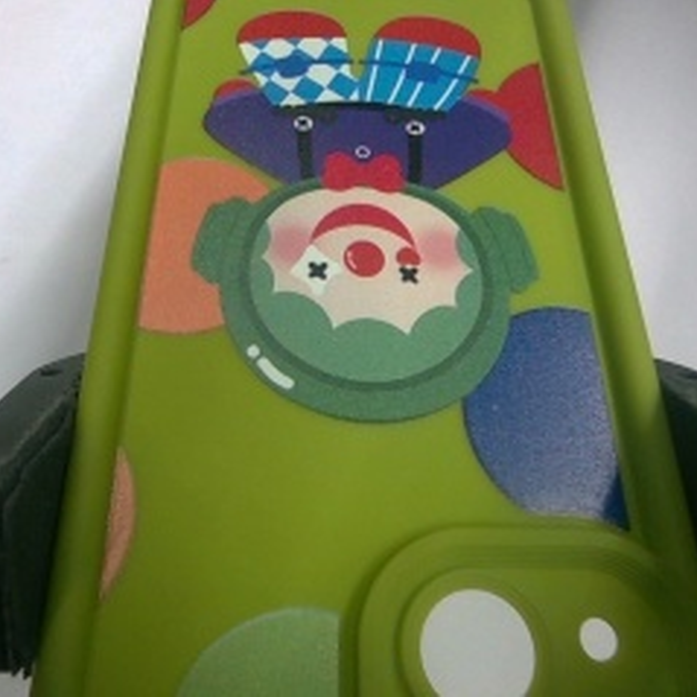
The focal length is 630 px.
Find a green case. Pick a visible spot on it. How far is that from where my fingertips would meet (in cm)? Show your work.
Where the fingertips would meet: pixel (360, 383), depth ≈ 11.2 cm
Green case: pixel (374, 505), depth ≈ 6.9 cm
Forward = object depth - fingertip depth = 6.9 - 11.2 = -4.3 cm
Right of the fingertips ≈ -0.3 cm
Down from the fingertips ≈ 1.1 cm
Straight-line distance = sqrt(forward^2 + right^2 + down^2) = sqrt((-4.3)^2 + (-0.3)^2 + 1.1^2) = 4.4 cm
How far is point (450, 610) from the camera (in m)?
0.06
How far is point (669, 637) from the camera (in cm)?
6.3
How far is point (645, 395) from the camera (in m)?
0.07
